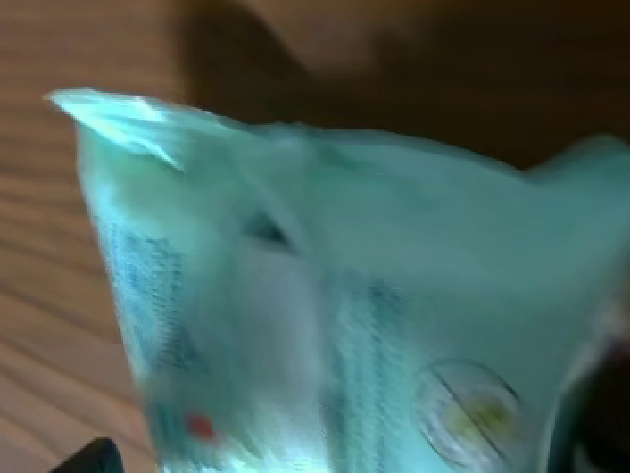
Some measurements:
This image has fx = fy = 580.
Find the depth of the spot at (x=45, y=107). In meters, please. 0.124
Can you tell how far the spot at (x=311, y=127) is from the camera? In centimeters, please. 9.6
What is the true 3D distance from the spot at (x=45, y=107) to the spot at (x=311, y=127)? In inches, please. 2.5
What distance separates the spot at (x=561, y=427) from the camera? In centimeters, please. 8.8
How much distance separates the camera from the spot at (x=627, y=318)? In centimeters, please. 8.1
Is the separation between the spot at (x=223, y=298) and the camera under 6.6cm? Nope.
